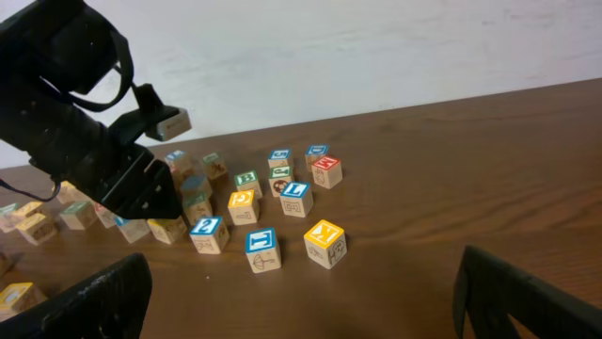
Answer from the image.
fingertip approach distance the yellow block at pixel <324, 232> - 17.6 centimetres
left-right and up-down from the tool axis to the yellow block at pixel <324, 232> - 2.5 centimetres right, then 11.1 centimetres down
